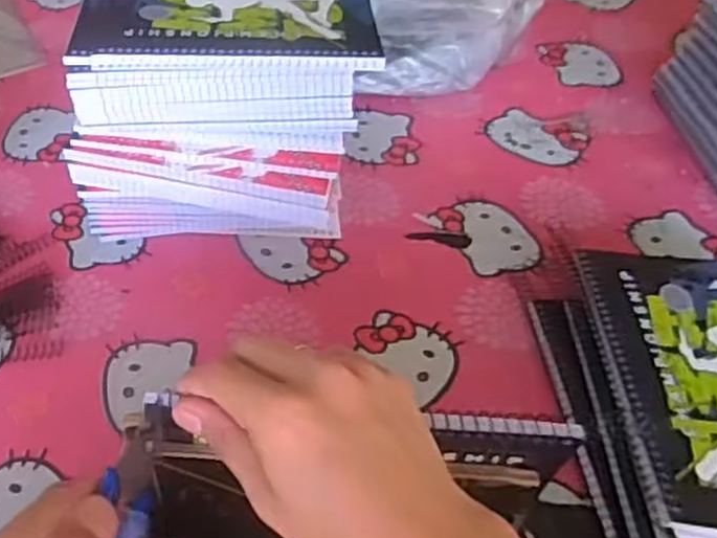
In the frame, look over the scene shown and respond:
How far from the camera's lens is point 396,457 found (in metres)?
0.317

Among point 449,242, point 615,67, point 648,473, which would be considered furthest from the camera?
point 615,67

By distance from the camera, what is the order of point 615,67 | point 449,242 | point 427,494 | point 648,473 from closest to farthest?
1. point 427,494
2. point 648,473
3. point 449,242
4. point 615,67

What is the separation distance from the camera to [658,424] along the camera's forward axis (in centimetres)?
53.4

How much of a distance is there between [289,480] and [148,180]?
12.36 inches

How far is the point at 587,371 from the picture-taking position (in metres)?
0.583

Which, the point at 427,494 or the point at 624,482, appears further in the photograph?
the point at 624,482

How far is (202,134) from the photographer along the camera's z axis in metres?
0.536

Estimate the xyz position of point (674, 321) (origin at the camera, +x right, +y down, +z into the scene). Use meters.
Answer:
(0.200, 0.030, 0.588)

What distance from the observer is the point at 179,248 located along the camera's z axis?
61.3 cm

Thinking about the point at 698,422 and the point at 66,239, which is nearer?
the point at 698,422

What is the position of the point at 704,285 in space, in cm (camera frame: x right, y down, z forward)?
(22.9, 0.6, 61.4)

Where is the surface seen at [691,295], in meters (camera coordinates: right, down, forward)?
(0.217, 0.013, 0.605)

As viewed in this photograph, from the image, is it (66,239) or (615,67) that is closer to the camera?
(66,239)

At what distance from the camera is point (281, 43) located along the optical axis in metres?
0.520

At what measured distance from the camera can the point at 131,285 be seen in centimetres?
58.1

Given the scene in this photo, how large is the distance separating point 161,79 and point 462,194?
0.303 m

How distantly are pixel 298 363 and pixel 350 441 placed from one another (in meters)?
0.035

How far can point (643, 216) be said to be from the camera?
72.7 centimetres

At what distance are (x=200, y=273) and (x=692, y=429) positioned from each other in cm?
33.3

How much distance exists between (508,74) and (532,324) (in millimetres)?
320

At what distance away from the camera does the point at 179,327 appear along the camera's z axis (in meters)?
0.568

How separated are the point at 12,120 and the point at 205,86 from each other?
11.36 inches
